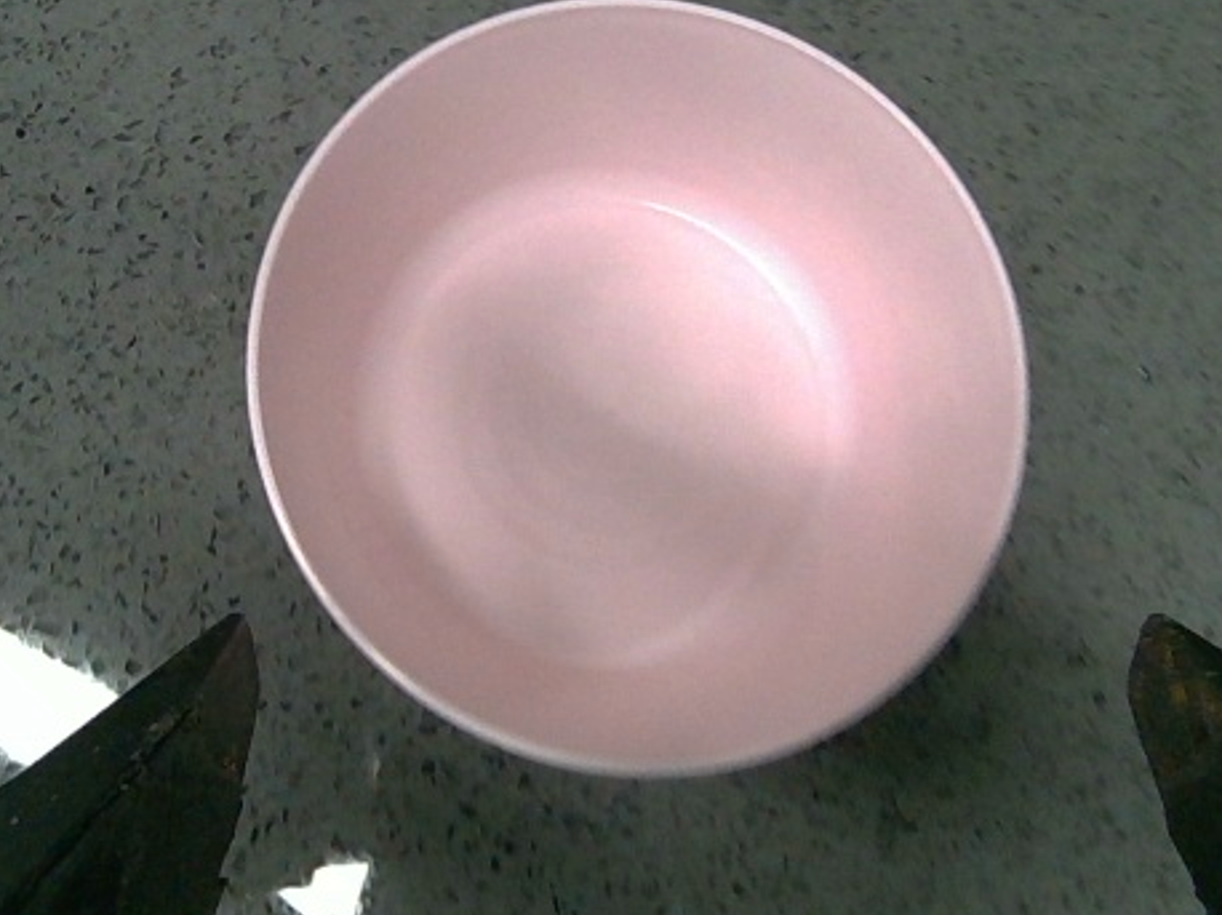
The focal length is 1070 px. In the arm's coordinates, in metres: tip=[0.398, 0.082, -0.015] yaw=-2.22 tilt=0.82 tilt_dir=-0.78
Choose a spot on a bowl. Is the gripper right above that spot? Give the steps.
Bowl: at (636, 358)
Where the gripper would land: (557, 677)
Gap right in the image ≈ 0.014 m
Gap up in the image ≈ 0.061 m
Image right, in the arm's axes = (cos(yaw), sin(yaw)) = (cos(-2.22), sin(-2.22)) = (-0.605, -0.797)
Image up, in the arm's axes = (-sin(yaw), cos(yaw)) = (0.797, -0.605)
Move = gap right · image right + gap up · image up = 0.014 · (-0.605, -0.797) + 0.061 · (0.797, -0.605) = (0.040, -0.048) m
Target = tip + move = (0.398, 0.082) + (0.040, -0.048) = (0.438, 0.034) m
Distance to move = √(0.040² + (-0.048)²) = 0.062 m
Lined up (within 0.02 m)? 0.062 ≥ 0.02, so no
